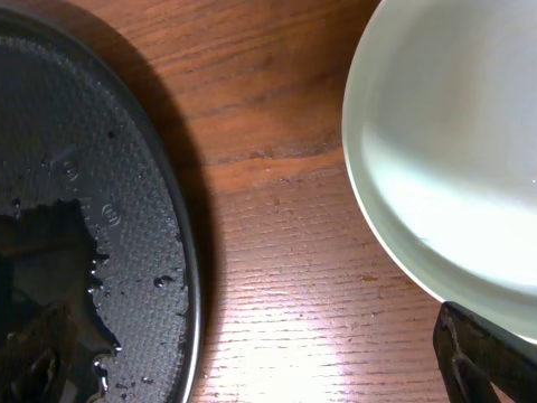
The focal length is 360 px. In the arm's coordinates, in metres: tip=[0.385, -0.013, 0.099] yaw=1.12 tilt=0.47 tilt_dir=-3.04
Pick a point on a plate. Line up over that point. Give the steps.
Plate: pixel (479, 96)
Where the gripper would land: (303, 257)
Offset right in the image ≈ 0.083 m
Offset up in the image ≈ 0.081 m
Image right, in the arm's axes = (cos(yaw), sin(yaw)) = (cos(1.12), sin(1.12)) = (0.436, 0.900)
Image up, in the arm's axes = (-sin(yaw), cos(yaw)) = (-0.900, 0.436)
Move = offset right × image right + offset up × image up = 0.083 × (0.436, 0.900) + 0.081 × (-0.900, 0.436) = (-0.037, 0.110) m
Target = tip + move = (0.385, -0.013) + (-0.037, 0.110) = (0.348, 0.097) m
Distance to move = √((-0.037)² + 0.110²) = 0.116 m
Lined up before moving (within 0.02 m)? 0.116 ≥ 0.02, so no
